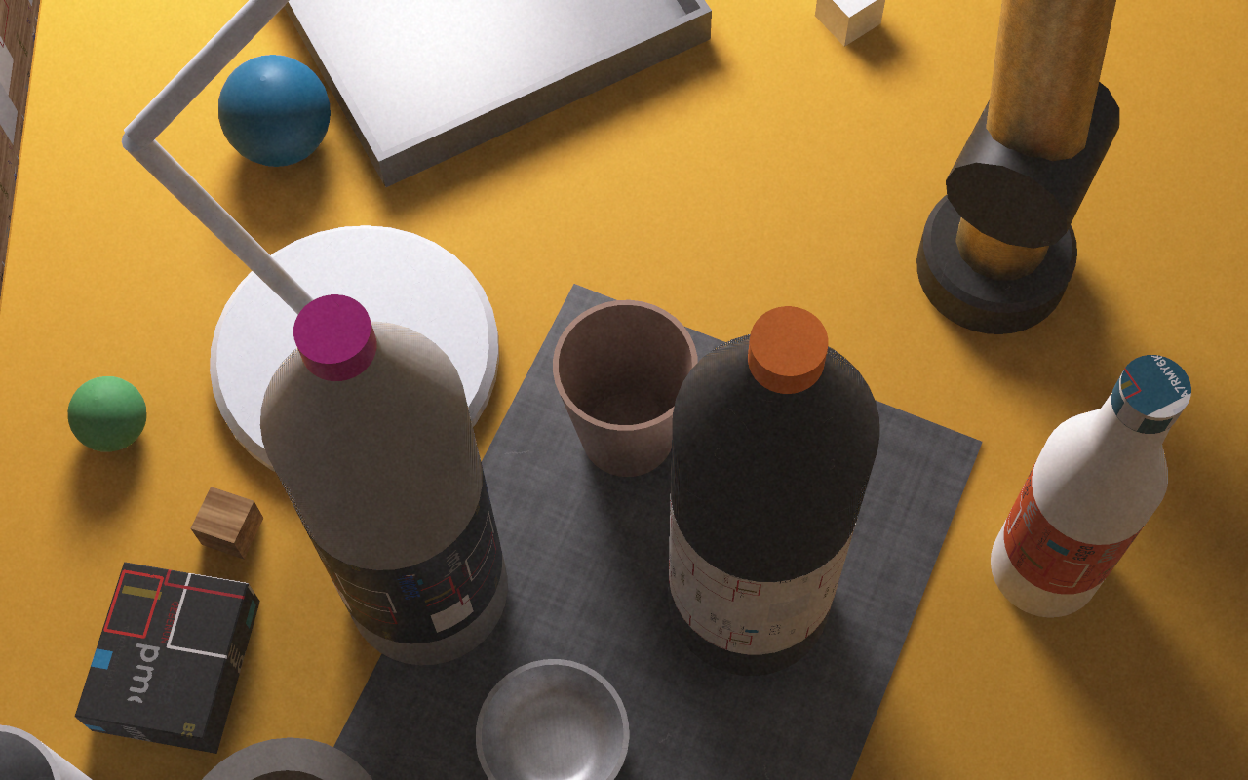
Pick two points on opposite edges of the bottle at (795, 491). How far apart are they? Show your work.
Real size ≈ 8.5 cm
Endpoints: (671, 488), (864, 493)
Apparent size = √((864 - 671)² + (493 - 488)²) = 193 px
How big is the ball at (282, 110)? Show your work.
Real size ≈ 6.5 cm
Endpoints: (218, 110), (330, 110)
Apparent size = 330 - 218 = 112 px
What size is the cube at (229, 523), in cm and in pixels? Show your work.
Real size ≈ 3.3 cm
Endpoints: (200, 509), (254, 535)
Apparent size = √((254 - 200)² + (535 - 509)²) = 60 px
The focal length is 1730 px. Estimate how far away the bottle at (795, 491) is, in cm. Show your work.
Depth = focal length · real size / apparent size = 1730 · 8.5 / 193 = 76.2 cm
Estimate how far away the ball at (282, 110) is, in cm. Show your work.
Depth = focal length · real size / apparent size = 1730 · 6.5 / 112 = 100.4 cm
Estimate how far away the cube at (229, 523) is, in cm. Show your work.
Depth = focal length · real size / apparent size = 1730 · 3.3 / 60 = 95.2 cm
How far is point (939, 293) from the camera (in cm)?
99.8
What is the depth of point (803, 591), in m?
0.806
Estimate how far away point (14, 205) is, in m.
1.059
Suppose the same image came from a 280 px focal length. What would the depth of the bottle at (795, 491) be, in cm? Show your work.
Depth = focal length · real size / apparent size = 280 · 8.5 / 193 = 12.3 cm
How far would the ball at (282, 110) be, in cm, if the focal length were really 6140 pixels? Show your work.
Depth = focal length · real size / apparent size = 6140 · 6.5 / 112 = 356.3 cm
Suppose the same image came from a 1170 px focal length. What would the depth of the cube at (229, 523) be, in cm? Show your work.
Depth = focal length · real size / apparent size = 1170 · 3.3 / 60 = 64.3 cm
